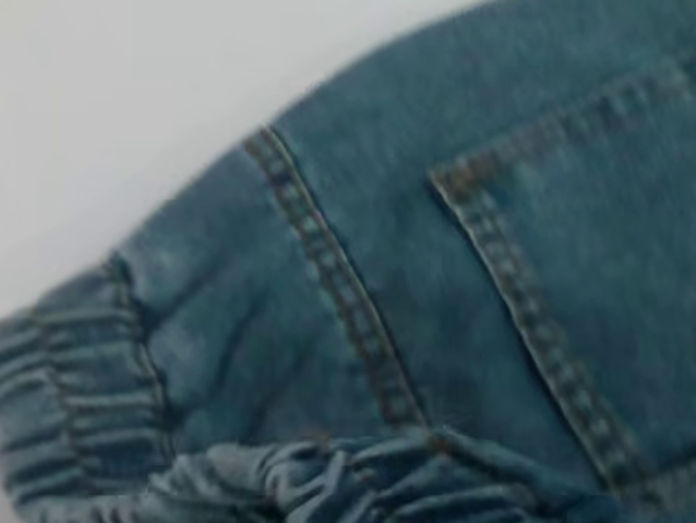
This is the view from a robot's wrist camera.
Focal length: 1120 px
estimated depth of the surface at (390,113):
30 cm
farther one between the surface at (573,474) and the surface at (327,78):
the surface at (327,78)
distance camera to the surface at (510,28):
31 cm
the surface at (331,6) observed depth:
35 cm
